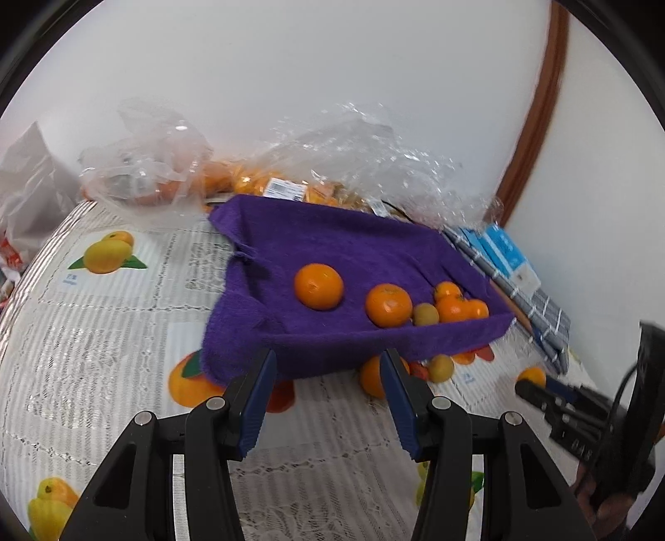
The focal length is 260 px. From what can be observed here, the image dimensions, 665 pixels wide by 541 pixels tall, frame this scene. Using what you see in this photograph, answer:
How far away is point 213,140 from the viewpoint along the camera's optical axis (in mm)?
354

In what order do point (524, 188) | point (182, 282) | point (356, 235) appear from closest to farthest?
point (182, 282) < point (356, 235) < point (524, 188)

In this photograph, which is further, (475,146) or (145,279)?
(475,146)

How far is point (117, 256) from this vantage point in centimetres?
18.3

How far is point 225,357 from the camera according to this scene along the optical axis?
5.19 inches

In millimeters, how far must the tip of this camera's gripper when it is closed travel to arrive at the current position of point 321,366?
35

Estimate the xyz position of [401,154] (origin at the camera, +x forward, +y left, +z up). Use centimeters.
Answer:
(44.8, -14.8, 27.0)

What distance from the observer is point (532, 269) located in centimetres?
35.8

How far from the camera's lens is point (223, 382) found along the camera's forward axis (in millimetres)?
137

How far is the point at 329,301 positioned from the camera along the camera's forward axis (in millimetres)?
207

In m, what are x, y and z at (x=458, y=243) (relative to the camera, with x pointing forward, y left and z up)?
(0.383, -0.218, 0.076)

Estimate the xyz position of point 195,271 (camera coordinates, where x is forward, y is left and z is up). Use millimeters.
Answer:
(208, 119, 16)

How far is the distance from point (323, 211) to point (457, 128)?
44.7cm

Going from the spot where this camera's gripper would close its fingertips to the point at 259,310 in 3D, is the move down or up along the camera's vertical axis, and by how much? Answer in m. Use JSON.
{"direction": "up", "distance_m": 0.022}

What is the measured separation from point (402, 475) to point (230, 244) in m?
0.261

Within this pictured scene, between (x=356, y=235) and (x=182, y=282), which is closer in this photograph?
(x=182, y=282)

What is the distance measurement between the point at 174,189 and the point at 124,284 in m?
0.111

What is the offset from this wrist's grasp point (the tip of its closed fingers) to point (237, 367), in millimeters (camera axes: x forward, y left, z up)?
(5, 52, -10)

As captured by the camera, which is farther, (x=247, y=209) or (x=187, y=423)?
(x=247, y=209)

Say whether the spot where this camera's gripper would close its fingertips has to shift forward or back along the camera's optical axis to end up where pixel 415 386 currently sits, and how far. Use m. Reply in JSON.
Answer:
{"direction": "back", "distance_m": 0.043}

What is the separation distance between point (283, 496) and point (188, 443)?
8.3cm

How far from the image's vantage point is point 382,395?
0.163 metres

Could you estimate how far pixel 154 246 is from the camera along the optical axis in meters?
0.213

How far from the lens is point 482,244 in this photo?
1.571 ft

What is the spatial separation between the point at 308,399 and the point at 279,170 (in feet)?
1.133

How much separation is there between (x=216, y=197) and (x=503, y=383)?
0.451 meters

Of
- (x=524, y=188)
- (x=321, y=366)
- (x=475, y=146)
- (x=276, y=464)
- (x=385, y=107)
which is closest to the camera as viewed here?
(x=276, y=464)
